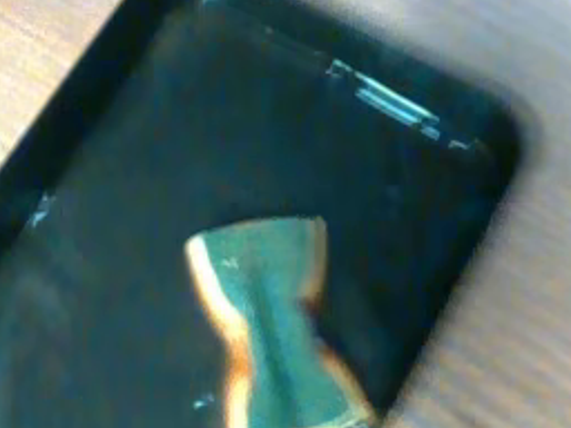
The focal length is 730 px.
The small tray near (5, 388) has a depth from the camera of 30.6 centimeters.
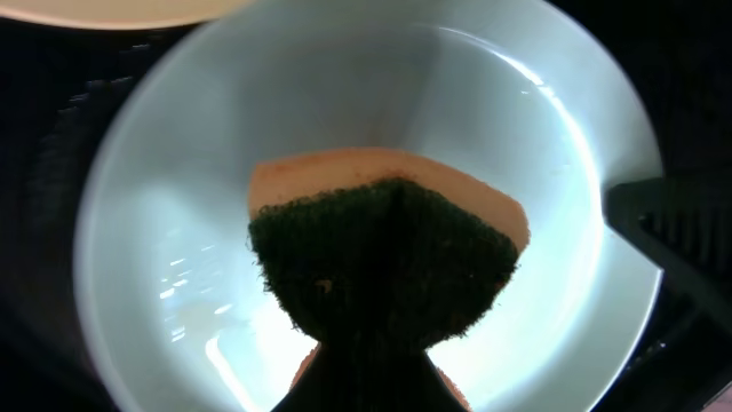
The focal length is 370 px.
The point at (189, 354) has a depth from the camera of 12.9 centimeters.
